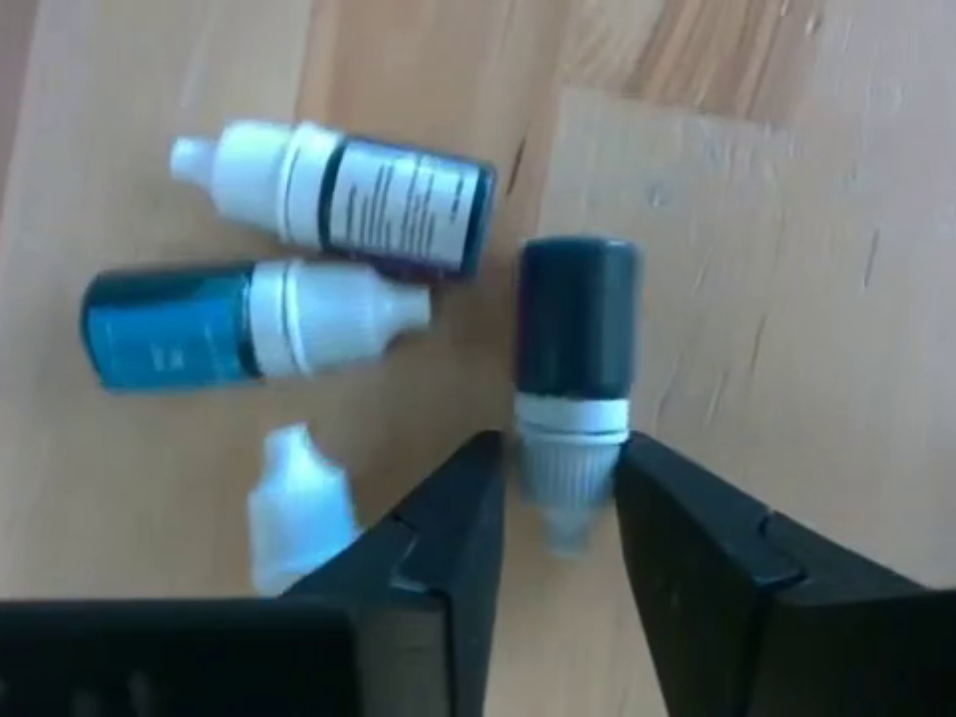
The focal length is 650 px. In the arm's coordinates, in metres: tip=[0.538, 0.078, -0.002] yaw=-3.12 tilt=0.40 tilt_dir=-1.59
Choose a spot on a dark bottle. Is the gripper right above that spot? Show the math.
Dark bottle: at (574, 349)
Where the gripper would land: (575, 466)
Error right in the picture ~ -0.002 m
Error up in the picture ~ 0.019 m
Picture right, in the arm's axes = (cos(yaw), sin(yaw)) = (cos(-3.12), sin(-3.12)) = (-1.000, -0.022)
Picture up, in the arm's axes = (-sin(yaw), cos(yaw)) = (0.022, -1.000)
Move = error right * picture right + error up * picture up = -0.002 * (-1.000, -0.022) + 0.019 * (0.022, -1.000) = (0.002, -0.019) m
Target = tip + move = (0.538, 0.078) + (0.002, -0.019) = (0.540, 0.059) m
Length of the move = sqrt(0.002**2 + (-0.019)**2) = 0.019 m
Lined up (within 0.02 m)? 0.019 < 0.02, so yes
